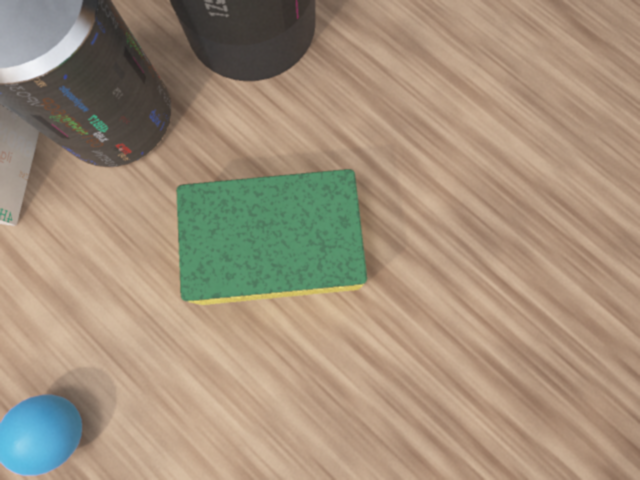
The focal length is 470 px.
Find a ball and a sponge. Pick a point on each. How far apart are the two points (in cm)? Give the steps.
Ball: pixel (39, 434), depth ~ 23.3 cm
Sponge: pixel (270, 237), depth ~ 25.1 cm
Gap across the image ~ 14.9 cm
Depth gap = 25.1 - 23.3 = 1.8 cm
Total distance = sqrt(gap across the image**2 + depth gap**2) = sqrt(14.9**2 + 1.8**2) = 15.0 cm
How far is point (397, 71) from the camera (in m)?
0.31
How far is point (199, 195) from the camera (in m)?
0.26
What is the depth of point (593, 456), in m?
0.27
